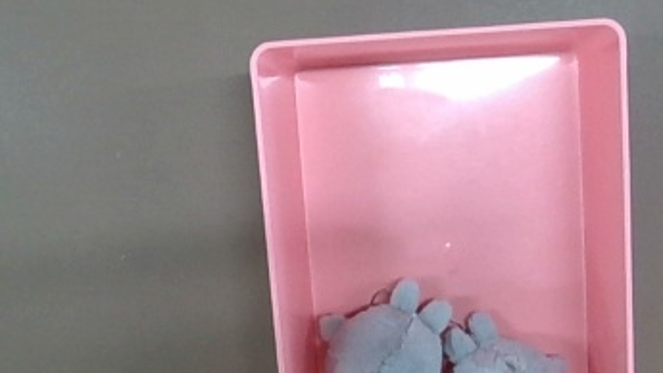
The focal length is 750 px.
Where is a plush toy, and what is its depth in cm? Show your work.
Position in the image: (385, 356)
Endpoints: (327, 368), (440, 347)
Apparent size = sqrt((440 - 327)^2 + (368 - 347)^2) = 115 px
True size ≈ 8.6 cm
Depth = focal length * true size / apparent size = 750 * 8.6 / 115 = 56.1 cm
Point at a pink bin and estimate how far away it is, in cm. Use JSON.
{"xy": [458, 158], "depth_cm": 58.2}
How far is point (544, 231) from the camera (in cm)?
58.9
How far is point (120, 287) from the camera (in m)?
0.605
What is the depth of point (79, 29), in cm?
57.6
